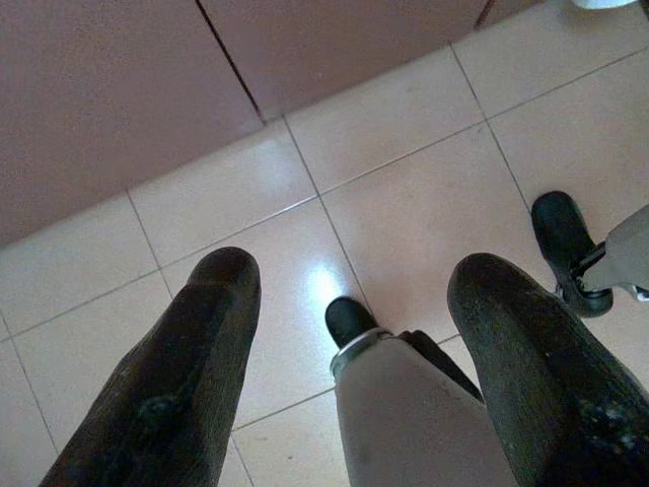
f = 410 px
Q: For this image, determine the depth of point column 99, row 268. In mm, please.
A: It's about 674mm away.
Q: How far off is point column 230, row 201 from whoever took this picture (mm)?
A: Around 662mm.
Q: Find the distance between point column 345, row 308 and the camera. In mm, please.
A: Looks like 641mm.
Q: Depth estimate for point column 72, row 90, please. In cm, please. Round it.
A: I'd estimate 38cm.
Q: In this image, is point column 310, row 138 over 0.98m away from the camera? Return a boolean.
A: False
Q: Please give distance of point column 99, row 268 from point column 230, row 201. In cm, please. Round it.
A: Roughly 25cm.
